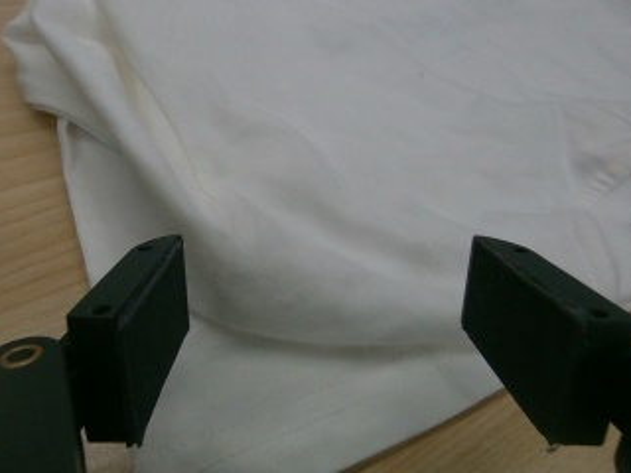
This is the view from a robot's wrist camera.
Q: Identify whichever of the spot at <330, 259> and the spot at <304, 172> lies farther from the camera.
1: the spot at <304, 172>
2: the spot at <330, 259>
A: 1
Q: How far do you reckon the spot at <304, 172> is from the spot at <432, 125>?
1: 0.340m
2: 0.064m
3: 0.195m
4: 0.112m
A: 2
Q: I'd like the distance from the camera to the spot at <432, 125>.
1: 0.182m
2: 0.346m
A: 1
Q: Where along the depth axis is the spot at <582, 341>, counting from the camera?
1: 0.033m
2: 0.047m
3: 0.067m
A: 3
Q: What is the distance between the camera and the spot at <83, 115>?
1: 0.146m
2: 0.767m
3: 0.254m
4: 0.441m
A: 1
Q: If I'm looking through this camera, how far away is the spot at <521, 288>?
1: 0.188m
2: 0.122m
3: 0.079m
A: 3
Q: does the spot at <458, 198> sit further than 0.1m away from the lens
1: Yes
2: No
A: 1
